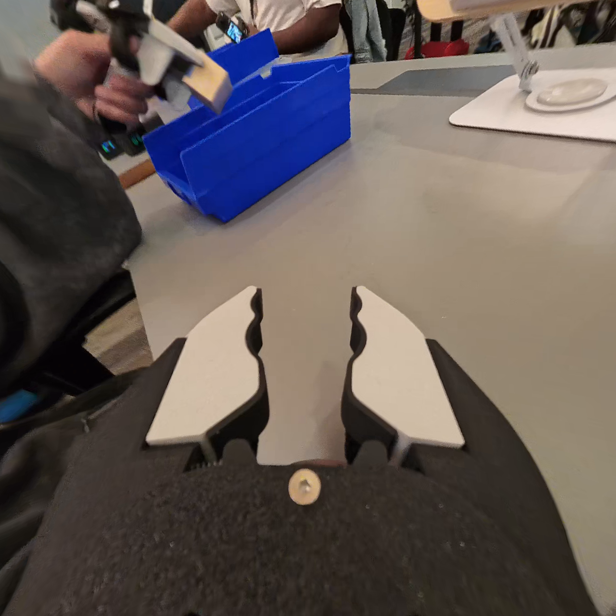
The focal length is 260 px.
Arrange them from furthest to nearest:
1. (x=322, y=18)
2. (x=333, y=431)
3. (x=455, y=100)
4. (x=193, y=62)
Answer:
(x=322, y=18) → (x=455, y=100) → (x=193, y=62) → (x=333, y=431)

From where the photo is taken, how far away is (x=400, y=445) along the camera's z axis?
0.063m

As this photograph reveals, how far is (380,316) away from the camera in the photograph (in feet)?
0.339

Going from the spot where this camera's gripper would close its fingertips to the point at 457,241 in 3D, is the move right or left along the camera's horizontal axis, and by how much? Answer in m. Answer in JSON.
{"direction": "right", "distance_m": 0.137}

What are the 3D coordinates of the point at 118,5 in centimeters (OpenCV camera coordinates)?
(-20.0, -31.8, 27.2)

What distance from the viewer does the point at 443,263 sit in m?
0.226

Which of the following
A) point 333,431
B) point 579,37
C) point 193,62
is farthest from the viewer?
point 579,37

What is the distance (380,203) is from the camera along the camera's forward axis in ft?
1.001

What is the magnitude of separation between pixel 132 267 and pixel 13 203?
13.1 cm

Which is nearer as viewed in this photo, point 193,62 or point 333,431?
point 333,431

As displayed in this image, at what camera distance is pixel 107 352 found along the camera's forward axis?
1412 mm

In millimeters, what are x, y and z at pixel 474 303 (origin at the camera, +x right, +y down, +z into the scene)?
(126, -4, 195)

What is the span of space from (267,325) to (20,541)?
0.247 meters

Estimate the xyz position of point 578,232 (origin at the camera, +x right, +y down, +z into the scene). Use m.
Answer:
(0.216, -0.061, 0.206)

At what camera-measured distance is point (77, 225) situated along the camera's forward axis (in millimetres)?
343

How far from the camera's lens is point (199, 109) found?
0.447 metres

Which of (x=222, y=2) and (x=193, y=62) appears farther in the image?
(x=222, y=2)

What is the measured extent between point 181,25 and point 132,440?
192.6 centimetres

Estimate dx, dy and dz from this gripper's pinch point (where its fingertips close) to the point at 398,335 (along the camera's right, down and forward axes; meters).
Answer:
(0.034, 0.019, -0.050)

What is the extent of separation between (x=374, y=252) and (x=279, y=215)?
0.158 m

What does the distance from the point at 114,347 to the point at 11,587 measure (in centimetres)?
153.3

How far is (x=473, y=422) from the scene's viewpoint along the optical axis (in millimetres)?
65

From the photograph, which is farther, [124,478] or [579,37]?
[579,37]

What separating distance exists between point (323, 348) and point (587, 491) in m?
0.156

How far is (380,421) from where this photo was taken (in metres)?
0.065

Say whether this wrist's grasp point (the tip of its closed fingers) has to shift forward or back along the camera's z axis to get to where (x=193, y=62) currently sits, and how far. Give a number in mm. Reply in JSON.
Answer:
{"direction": "forward", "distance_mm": 166}

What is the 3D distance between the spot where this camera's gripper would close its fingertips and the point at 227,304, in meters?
0.048
